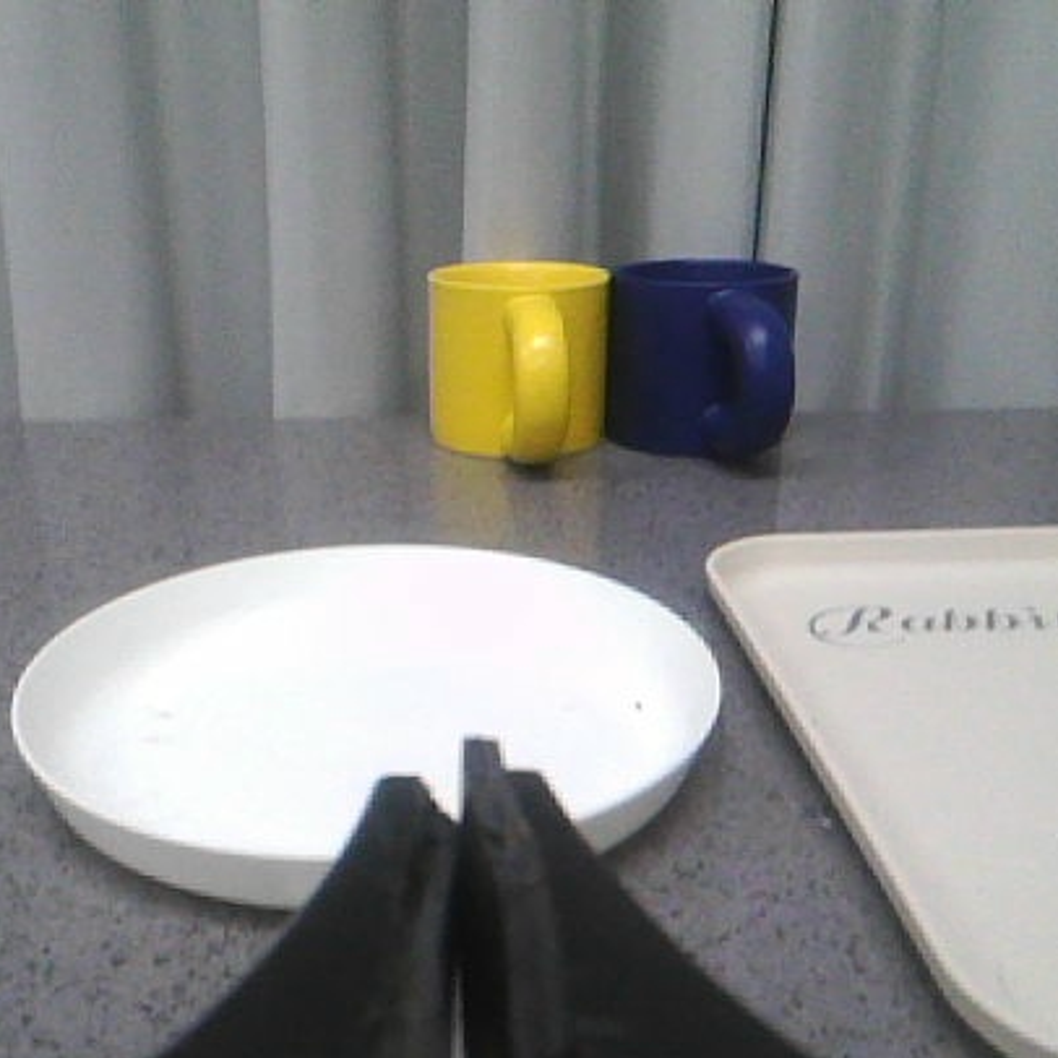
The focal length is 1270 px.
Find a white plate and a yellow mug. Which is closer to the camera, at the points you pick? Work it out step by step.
White plate: pixel (209, 723), depth: about 35.3 cm
Yellow mug: pixel (517, 363), depth: about 55.2 cm
Comparison: 35.3 < 55.2
Answer: white plate
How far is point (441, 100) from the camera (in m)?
0.649
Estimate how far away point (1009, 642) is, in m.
0.389
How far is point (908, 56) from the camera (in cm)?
63.1
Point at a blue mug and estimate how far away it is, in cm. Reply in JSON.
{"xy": [702, 327], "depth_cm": 57.4}
